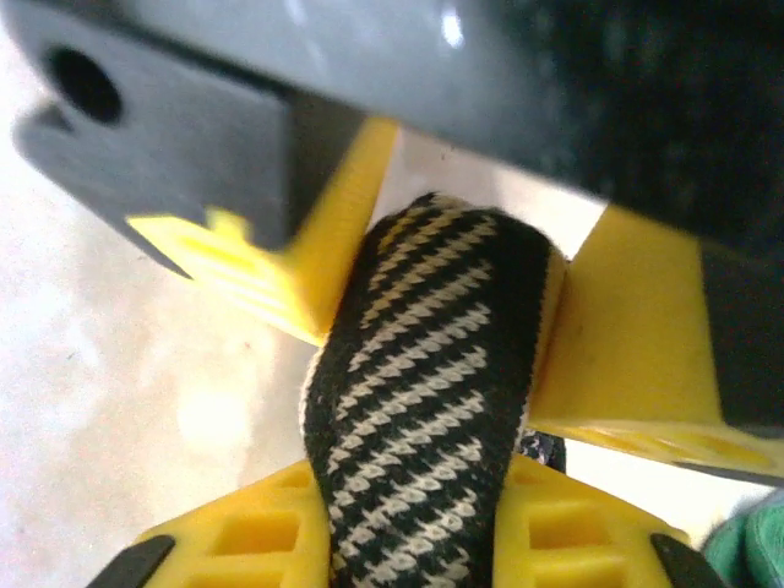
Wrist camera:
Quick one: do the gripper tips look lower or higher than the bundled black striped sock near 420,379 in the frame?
lower
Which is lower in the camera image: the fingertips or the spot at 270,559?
the spot at 270,559
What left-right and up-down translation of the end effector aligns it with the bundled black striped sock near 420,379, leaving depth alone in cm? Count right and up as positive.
0.3, 3.4
